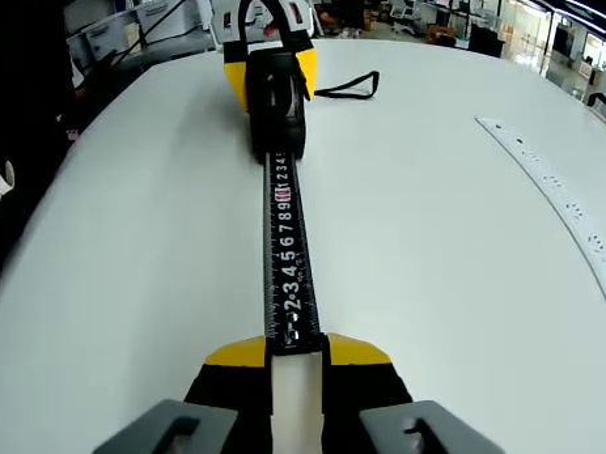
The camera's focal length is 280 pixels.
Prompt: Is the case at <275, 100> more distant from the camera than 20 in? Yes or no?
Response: no

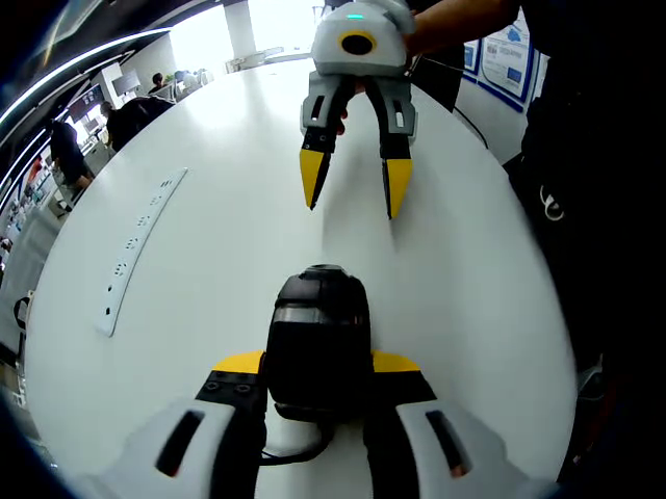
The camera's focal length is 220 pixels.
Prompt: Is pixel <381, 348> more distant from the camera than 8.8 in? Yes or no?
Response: no

